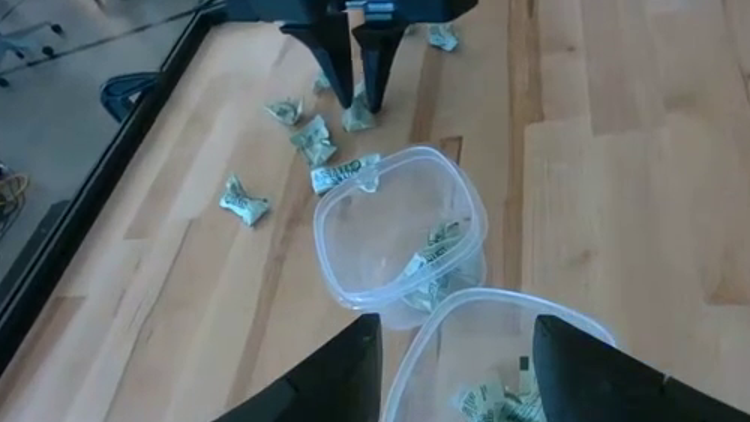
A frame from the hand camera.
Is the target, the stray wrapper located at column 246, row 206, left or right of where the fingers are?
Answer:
left
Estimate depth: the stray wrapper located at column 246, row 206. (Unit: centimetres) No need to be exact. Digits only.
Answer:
37
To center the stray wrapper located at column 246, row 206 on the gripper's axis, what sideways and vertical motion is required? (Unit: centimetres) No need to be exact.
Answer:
14 left, 4 down
